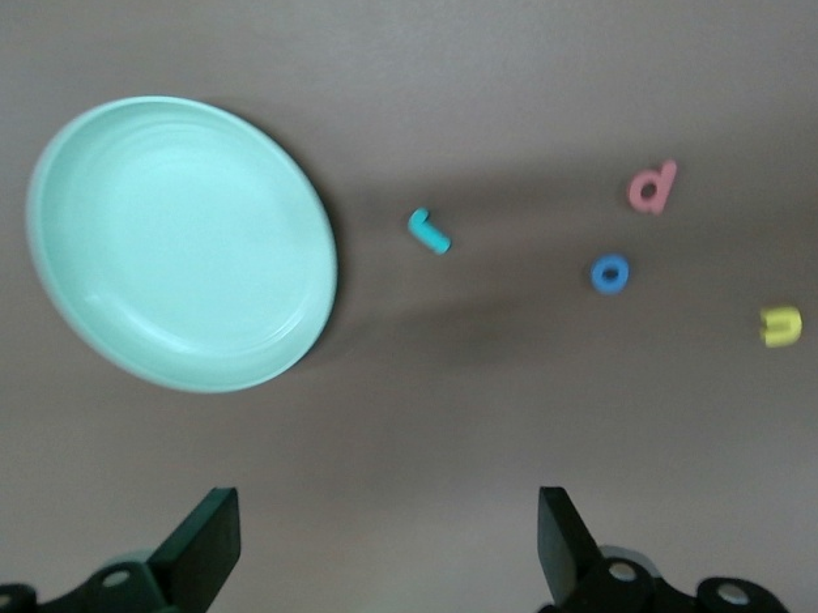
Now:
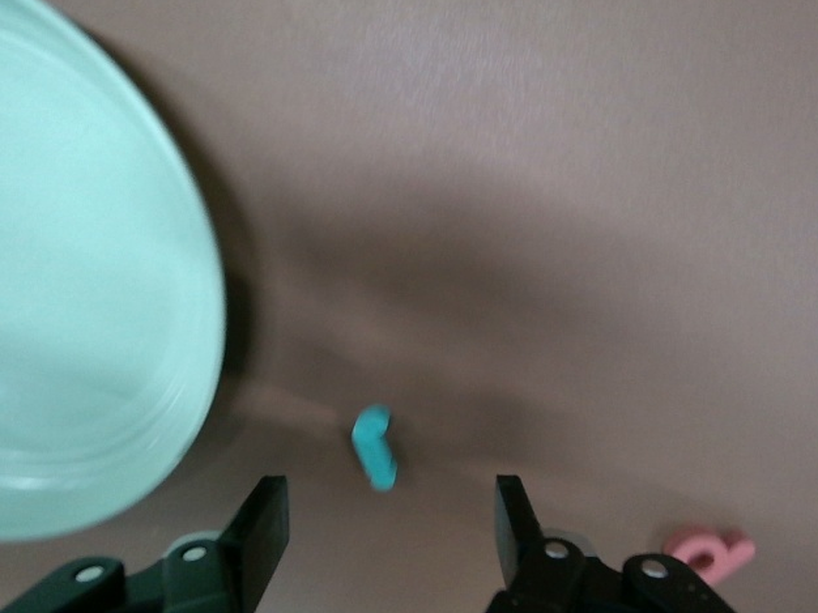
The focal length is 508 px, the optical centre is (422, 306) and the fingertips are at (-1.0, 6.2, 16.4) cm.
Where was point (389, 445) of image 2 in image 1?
[435, 226]
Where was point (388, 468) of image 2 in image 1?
[442, 240]
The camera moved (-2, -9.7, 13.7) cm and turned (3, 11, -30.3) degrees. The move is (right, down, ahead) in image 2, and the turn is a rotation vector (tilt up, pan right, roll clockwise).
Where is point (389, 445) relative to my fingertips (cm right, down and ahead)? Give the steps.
Match in image 1: (435, 226)
Lens distortion: small
With the camera's turn undone = (435, 226) rotated by (-3, -11, 30.3) degrees = (373, 244)
Shift in y = 244 - 445 = -201 px
Pixels from centre = 244 - 306 = -62 px
Depth = (focal length * move down - pixels from centre * move ahead) / shift = (508 * (-9.7) - (-62) * 13.7) / (-201) = (-4927.6 - (-849.4)) / (-201) = -4078.2 / (-201) = 20.3 cm
Right of the camera = (x - centre x) * depth / focal length = (389 - 422) * 20.3 / 508 = -1.3 cm
Down from the camera = (y - centre y) * depth / focal length = (445 - 306) * 20.3 / 508 = 5.6 cm
Offset = (right, down, depth) - fingertips = (-1.3, 5.6, 20.3) - (-1.0, 6.2, 16.4) = (-0.3, -0.6, 3.9) cm
Between the fingers? no
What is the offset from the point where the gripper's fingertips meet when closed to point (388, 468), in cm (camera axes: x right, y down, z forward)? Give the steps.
Match in image 1: (442, 240)
Lens distortion: small
With the camera's turn undone = (442, 240) rotated by (-3, -11, 30.3) degrees = (372, 259)
Shift in y = 259 - 468 = -209 px
Pixels from centre = 259 - 306 = -47 px
Depth = (focal length * move down - pixels from centre * move ahead) / shift = (508 * (-9.7) - (-47) * 13.7) / (-209) = (-4927.6 - (-643.9)) / (-209) = -4283.7 / (-209) = 20.5 cm
Right of the camera = (x - centre x) * depth / focal length = (388 - 422) * 20.5 / 508 = -1.4 cm
Down from the camera = (y - centre y) * depth / focal length = (468 - 306) * 20.5 / 508 = 6.5 cm
Offset = (right, down, depth) - fingertips = (-1.4, 6.5, 20.5) - (-1.0, 6.2, 16.4) = (-0.4, 0.3, 4.1) cm
Between the fingers? no
